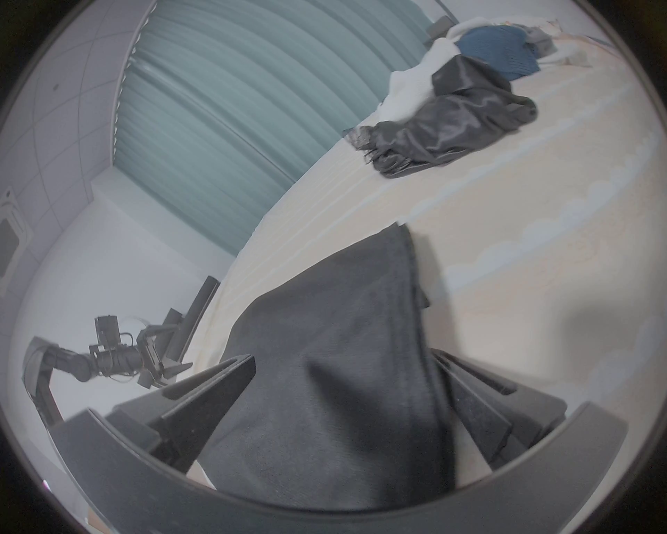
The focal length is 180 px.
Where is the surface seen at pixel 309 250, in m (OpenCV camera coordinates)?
(-0.036, -0.027, 0.269)

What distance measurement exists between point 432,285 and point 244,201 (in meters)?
2.069

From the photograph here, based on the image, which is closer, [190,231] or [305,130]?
[305,130]

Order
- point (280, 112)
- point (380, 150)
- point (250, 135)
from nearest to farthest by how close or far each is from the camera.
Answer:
1. point (380, 150)
2. point (280, 112)
3. point (250, 135)

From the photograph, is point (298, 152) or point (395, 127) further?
point (298, 152)

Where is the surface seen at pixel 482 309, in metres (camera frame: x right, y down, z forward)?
(0.073, 0.020, 0.071)

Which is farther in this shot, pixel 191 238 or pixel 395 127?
pixel 191 238

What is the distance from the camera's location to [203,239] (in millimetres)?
2226

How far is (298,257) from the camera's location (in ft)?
0.932

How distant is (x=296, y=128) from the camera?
1188 mm

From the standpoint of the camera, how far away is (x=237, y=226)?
204.0 cm

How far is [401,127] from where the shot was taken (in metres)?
0.164

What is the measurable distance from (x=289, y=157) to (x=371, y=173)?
4.718 ft

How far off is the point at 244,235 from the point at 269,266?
6.761 ft

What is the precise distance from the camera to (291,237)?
386mm

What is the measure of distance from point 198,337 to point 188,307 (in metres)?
1.987

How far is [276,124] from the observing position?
1.166 m

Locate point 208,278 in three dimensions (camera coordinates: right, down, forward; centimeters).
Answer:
(-171.8, 14.7, 217.8)

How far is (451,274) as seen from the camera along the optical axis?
0.093 m

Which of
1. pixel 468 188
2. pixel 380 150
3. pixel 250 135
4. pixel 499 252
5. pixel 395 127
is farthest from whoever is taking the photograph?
pixel 250 135

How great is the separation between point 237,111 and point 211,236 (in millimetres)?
1712

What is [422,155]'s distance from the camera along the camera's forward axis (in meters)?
0.154

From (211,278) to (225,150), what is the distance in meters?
1.660
